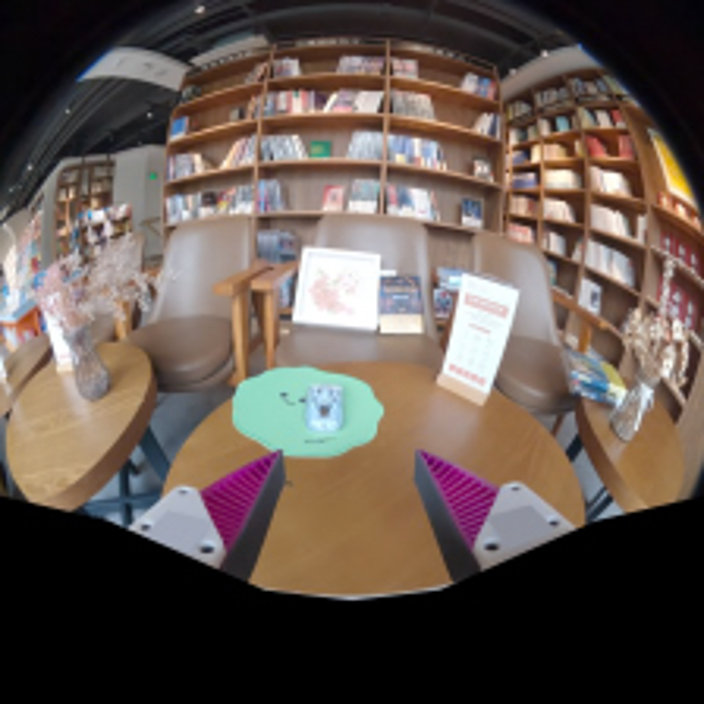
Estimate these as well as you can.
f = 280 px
Operator: Given pixel x=473, y=196 and pixel x=441, y=278, return the one closer to the camera.
Robot: pixel x=441, y=278
Operator: How far is pixel x=473, y=196 to pixel x=397, y=130?
Robot: 0.80 m
Operator: From the camera, how far is pixel x=199, y=344?
Robot: 0.81 m
Operator: camera to pixel x=146, y=391 distance pls
Robot: 0.42 m
Operator: What is the distance between pixel x=359, y=155 and pixel x=199, y=344, measured point to point?
Robot: 1.57 m
Operator: Is pixel x=193, y=240 nearer to the camera than pixel x=397, y=130, or the other way round?
Robot: pixel x=193, y=240
Operator: From where this photo was taken, how far away is pixel x=359, y=155?
Robot: 1.51 m
